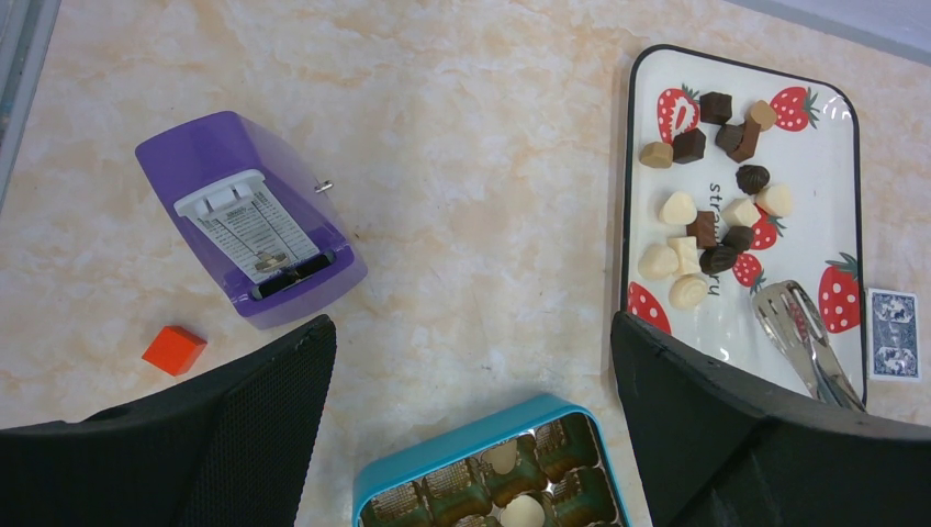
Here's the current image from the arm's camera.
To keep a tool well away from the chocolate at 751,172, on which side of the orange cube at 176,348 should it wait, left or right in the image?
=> Left.
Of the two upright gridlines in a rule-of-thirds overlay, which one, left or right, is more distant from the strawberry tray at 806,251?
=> Left.
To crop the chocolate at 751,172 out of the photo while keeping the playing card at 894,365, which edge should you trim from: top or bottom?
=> Top.
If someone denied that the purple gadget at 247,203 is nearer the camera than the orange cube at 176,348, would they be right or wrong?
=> Wrong.
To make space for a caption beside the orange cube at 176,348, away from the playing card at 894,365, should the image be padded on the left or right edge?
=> Left.
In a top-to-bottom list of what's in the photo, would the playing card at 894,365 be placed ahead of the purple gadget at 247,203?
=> No.
